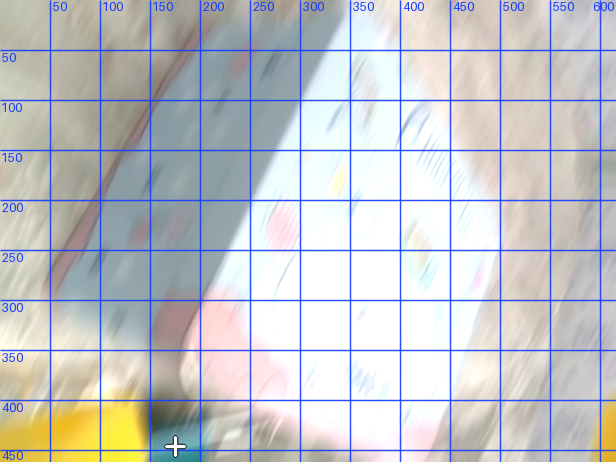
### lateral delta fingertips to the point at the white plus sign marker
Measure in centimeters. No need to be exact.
7 cm left

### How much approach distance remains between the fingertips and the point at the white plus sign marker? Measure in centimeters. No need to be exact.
9 cm

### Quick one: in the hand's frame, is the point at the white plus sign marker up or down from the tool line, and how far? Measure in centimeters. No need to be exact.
11 cm down

